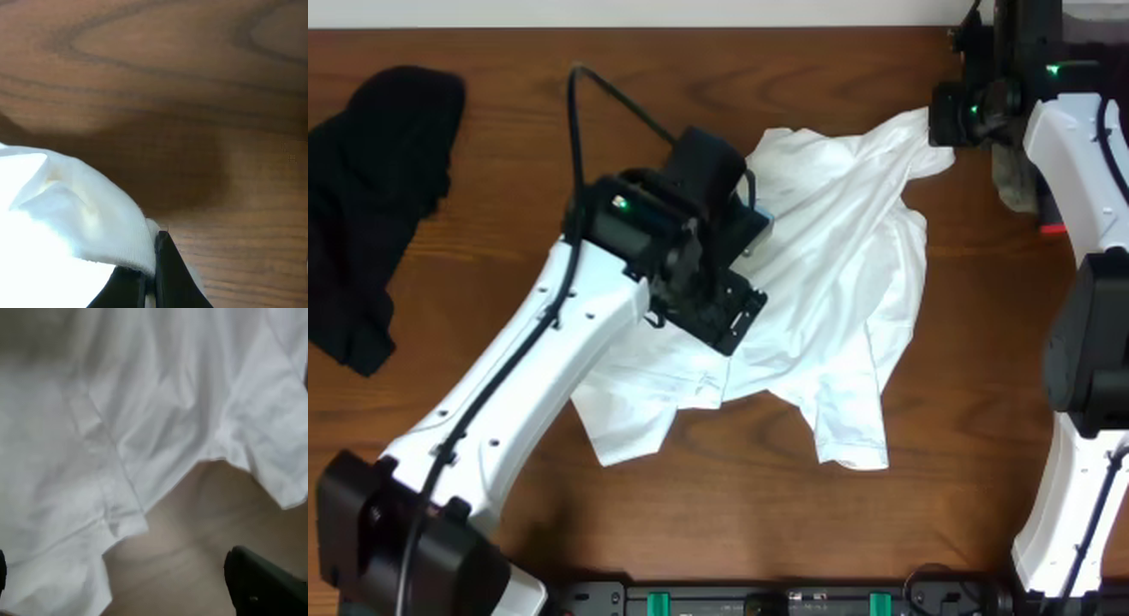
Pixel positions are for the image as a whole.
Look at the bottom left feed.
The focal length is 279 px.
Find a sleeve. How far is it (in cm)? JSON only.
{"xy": [286, 436], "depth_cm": 26.6}
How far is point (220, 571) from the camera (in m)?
0.293
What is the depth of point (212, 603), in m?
0.302
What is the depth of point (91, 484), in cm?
25.5
